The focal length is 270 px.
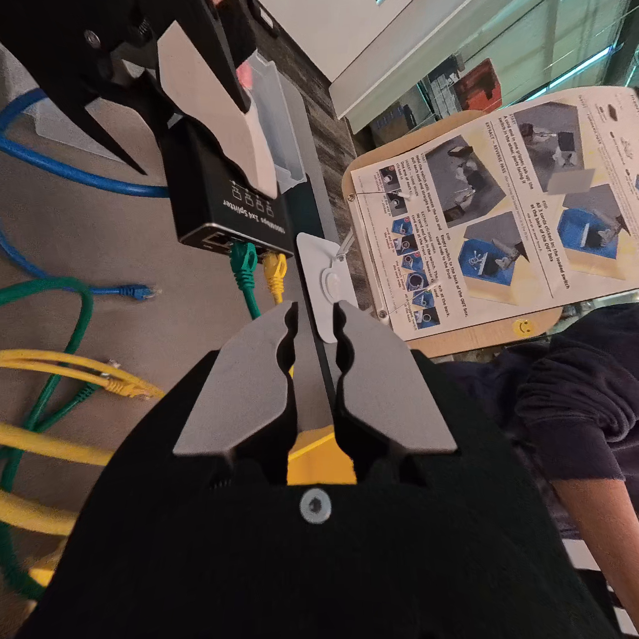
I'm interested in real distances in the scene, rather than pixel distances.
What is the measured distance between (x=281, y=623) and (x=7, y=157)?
14.82 inches

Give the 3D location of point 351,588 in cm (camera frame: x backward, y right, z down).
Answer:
(-4.1, 0.5, 4.1)

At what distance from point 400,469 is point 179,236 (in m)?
0.15

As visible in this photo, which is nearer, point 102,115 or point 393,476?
point 393,476

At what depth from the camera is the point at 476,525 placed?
0.05 m

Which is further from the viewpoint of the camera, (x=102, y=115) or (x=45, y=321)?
(x=45, y=321)

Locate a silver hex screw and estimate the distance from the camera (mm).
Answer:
[315, 505], 53 mm

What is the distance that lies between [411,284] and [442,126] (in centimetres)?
24.3

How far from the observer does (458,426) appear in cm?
6.9

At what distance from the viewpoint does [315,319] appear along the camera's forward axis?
0.49 meters

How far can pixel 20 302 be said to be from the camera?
0.21 m

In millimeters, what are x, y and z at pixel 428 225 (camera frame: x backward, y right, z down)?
(-398, 162, -140)

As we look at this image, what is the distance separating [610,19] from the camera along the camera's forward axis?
3163 millimetres

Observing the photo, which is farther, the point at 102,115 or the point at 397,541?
the point at 102,115

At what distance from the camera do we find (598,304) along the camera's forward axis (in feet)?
9.01

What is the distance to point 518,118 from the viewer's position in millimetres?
369

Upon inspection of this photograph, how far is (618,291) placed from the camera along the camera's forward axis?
0.33 m

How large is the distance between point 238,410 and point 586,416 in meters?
0.52
